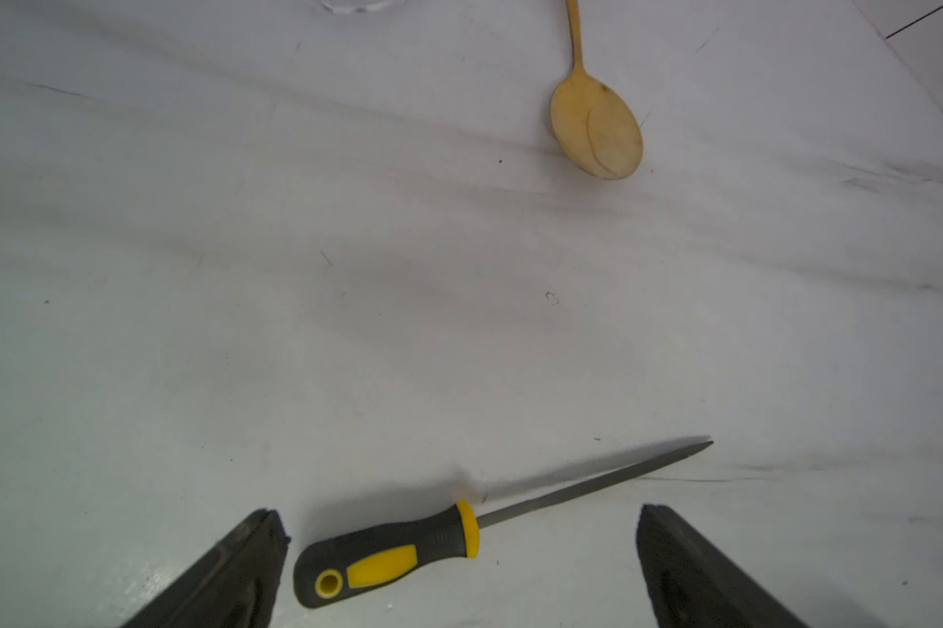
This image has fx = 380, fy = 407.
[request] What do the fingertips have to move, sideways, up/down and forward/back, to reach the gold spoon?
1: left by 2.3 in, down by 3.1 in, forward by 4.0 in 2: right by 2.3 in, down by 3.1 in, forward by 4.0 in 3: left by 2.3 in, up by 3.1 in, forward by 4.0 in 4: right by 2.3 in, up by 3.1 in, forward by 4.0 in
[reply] 4: right by 2.3 in, up by 3.1 in, forward by 4.0 in
